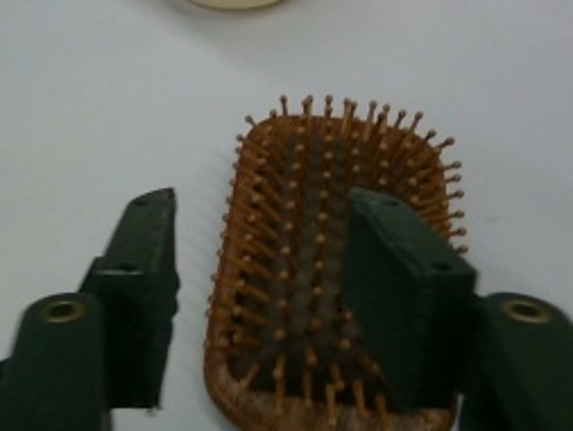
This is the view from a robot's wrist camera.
| the hairbrush at pixel column 329, row 275 observed depth | 18 cm. |
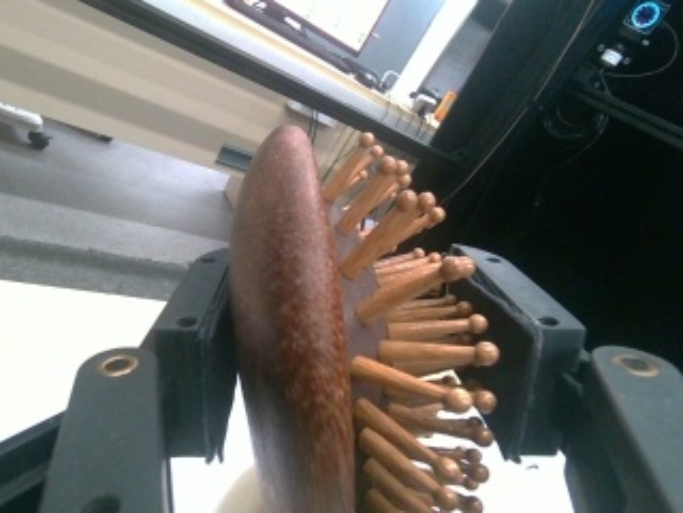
| the point at column 62, row 178 observed depth | 147 cm. |
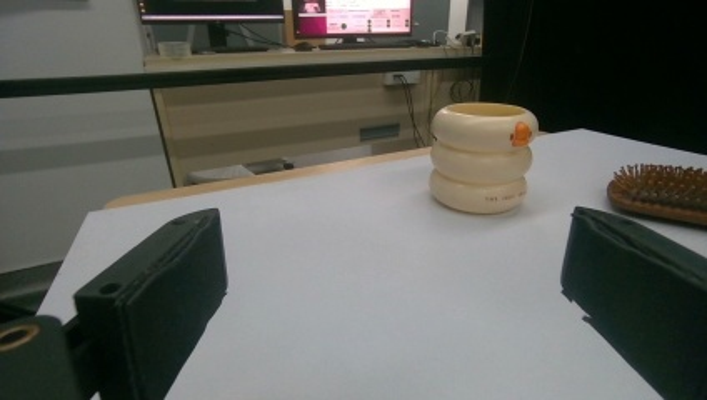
| the hairbrush at pixel column 659, row 190 observed depth | 36 cm. |
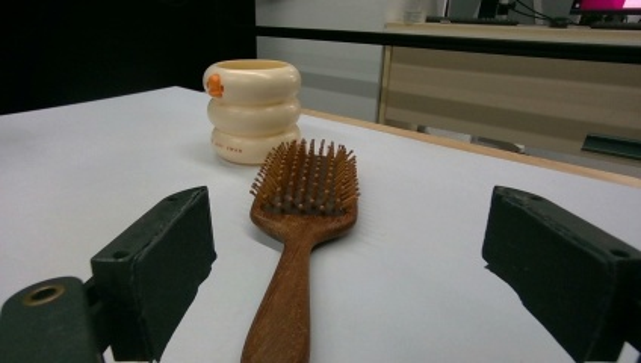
| the point at column 442, row 29 observed depth | 129 cm. |
